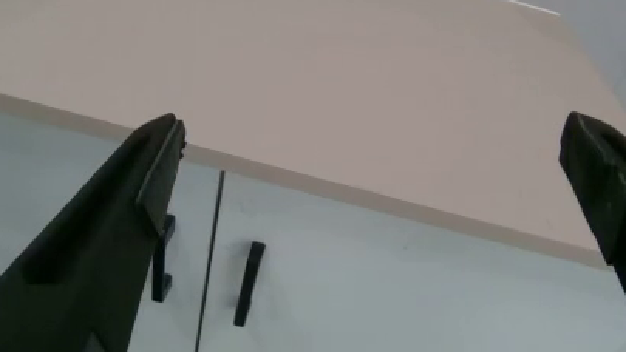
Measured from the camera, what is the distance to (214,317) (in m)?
0.606

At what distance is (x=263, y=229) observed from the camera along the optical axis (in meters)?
0.478

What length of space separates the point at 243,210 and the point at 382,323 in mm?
213

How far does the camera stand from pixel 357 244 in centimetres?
47.3

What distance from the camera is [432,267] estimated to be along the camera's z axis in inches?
18.89

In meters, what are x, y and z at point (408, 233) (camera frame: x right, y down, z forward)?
(0.086, 0.052, 0.450)

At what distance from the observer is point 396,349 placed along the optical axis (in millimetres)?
593

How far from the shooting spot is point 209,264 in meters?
0.536

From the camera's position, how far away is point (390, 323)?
1.833 feet

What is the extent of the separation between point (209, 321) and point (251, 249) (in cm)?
17.6

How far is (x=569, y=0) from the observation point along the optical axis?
853 millimetres

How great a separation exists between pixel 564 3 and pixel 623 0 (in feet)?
0.333

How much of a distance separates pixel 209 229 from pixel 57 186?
14.4 cm

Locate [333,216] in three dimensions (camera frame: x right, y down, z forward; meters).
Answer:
(0.018, 0.036, 0.450)

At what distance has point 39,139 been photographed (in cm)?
43.7

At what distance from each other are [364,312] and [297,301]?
7.2cm

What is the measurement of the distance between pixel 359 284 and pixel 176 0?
0.330 m

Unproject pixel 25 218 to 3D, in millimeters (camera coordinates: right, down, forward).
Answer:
(-290, 42, 526)
